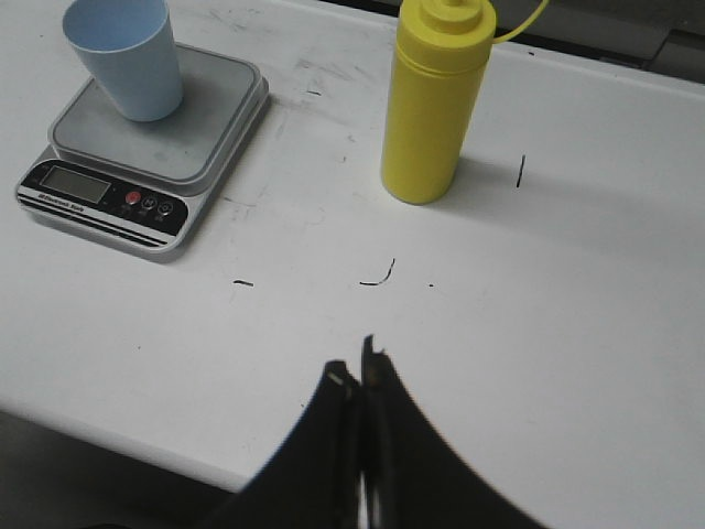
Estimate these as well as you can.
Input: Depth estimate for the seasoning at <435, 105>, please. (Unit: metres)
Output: around 0.356 metres
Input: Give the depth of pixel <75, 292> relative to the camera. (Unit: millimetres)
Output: around 417 millimetres
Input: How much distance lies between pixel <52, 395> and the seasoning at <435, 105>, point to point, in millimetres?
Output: around 326 millimetres
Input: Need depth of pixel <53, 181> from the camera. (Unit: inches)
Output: around 17.5 inches
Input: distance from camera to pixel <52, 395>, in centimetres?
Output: around 37.7 centimetres
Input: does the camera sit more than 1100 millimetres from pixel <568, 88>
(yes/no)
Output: no
